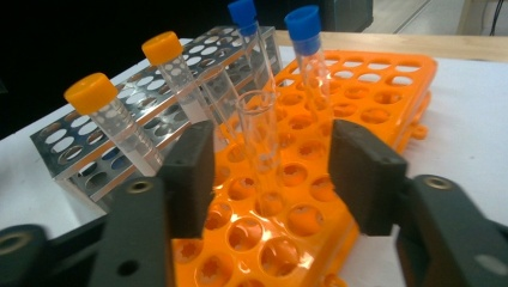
To grasp the orange cap at pixel [90, 93], what opening width is needed (mm)?
Answer: ~20 mm.
what is distance of the orange cap at pixel [90, 93] to the camera
[mm]
Answer: ~120 mm.
